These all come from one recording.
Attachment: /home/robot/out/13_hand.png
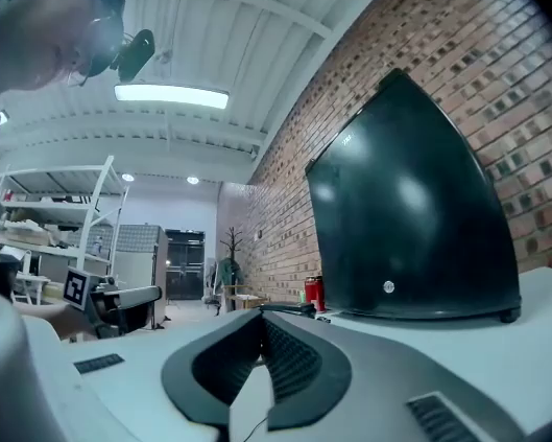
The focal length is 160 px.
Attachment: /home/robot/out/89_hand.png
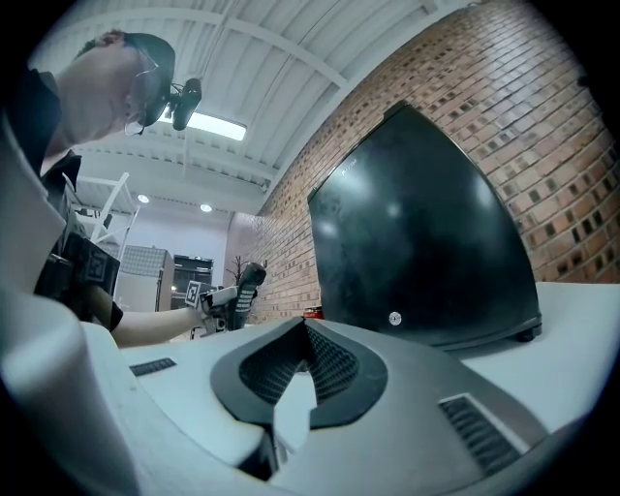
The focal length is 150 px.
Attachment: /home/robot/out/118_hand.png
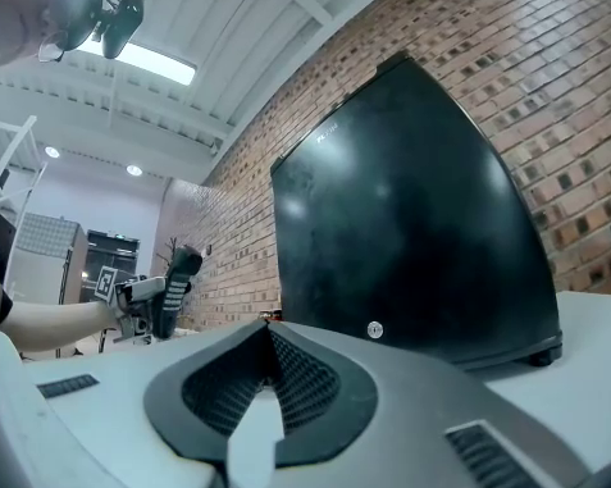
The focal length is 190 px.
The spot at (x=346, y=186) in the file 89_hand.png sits 34 centimetres from the camera.
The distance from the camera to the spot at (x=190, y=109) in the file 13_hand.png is 162 centimetres.
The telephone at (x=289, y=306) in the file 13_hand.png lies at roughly 30 centimetres from the camera.
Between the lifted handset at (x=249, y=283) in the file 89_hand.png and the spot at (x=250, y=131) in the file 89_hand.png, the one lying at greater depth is the spot at (x=250, y=131) in the file 89_hand.png.
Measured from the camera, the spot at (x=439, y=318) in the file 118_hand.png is 19 centimetres away.
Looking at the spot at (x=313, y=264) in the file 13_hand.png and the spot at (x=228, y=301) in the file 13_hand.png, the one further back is the spot at (x=228, y=301) in the file 13_hand.png.
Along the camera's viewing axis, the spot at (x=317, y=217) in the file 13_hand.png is 47 centimetres out.
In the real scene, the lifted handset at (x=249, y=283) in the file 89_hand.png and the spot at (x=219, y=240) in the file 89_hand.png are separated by 561 centimetres, point to point.
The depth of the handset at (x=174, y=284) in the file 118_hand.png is 29 centimetres.
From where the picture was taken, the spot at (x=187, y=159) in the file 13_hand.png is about 202 centimetres away.
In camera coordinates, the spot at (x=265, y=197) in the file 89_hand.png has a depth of 217 centimetres.
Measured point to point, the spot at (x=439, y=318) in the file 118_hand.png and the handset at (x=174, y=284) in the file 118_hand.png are 39 centimetres apart.
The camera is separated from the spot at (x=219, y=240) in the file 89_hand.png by 493 centimetres.
